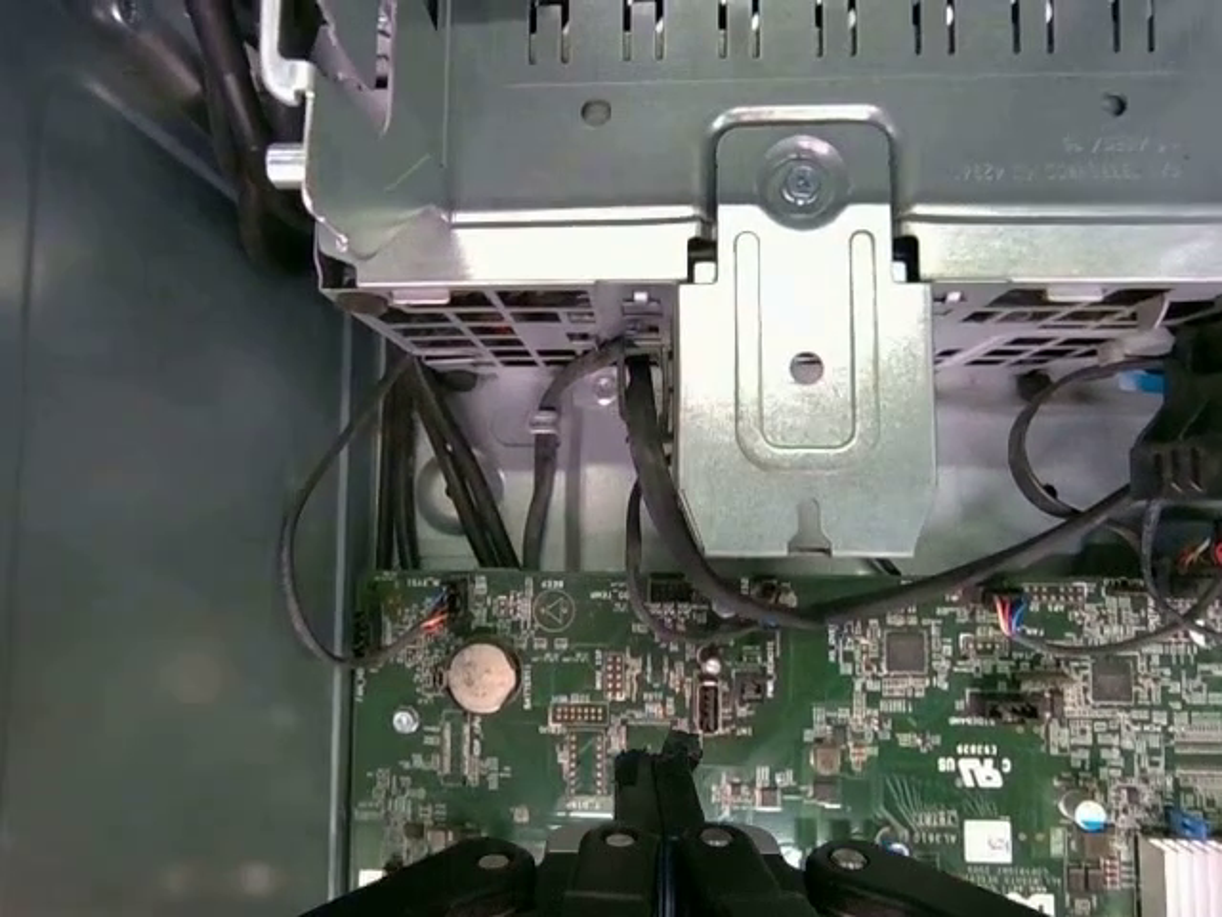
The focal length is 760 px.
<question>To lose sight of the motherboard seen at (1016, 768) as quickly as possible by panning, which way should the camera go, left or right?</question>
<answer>Left.</answer>
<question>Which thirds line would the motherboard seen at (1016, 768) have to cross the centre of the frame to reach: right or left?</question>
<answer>Left.</answer>
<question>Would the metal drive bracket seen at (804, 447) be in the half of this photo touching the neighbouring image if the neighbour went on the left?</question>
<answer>No.</answer>
